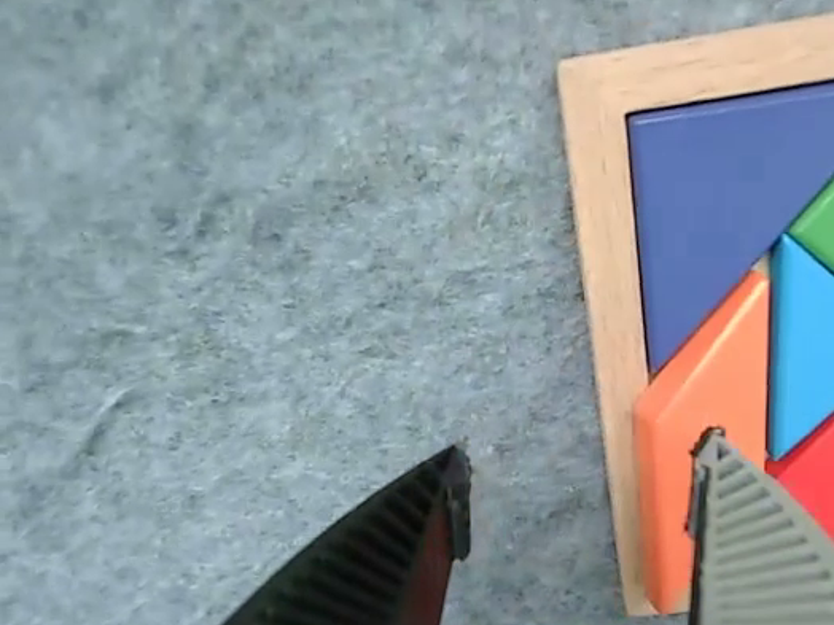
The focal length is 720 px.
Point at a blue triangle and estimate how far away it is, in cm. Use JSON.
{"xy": [726, 169], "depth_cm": 12.4}
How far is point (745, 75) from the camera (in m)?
0.118
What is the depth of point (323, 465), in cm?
16.0
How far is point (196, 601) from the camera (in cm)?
17.7
